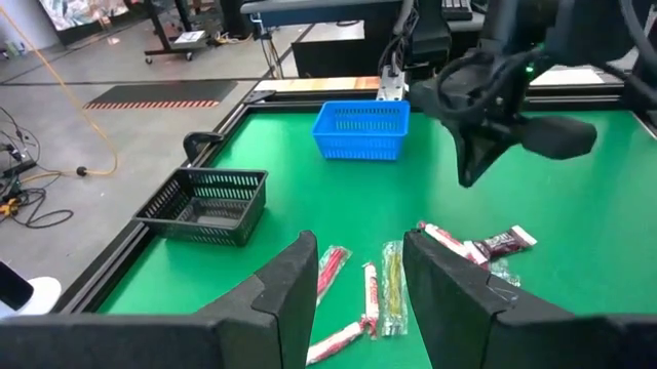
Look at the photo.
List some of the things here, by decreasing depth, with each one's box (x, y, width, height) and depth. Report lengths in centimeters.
- black floor mat: [84, 81, 152, 28]; 318.3 cm
- blue plastic basket: [312, 100, 98, 60]; 61.6 cm
- black plastic basket: [134, 168, 133, 78]; 50.6 cm
- clear plastic wrapper: [316, 246, 35, 59]; 40.2 cm
- dark brown candy wrapper: [464, 225, 73, 35]; 38.6 cm
- clear plastic wrapper: [381, 241, 27, 95]; 33.7 cm
- red and white wrapped candy: [363, 262, 17, 75]; 33.2 cm
- red and white wrapped candy: [306, 322, 58, 44]; 31.8 cm

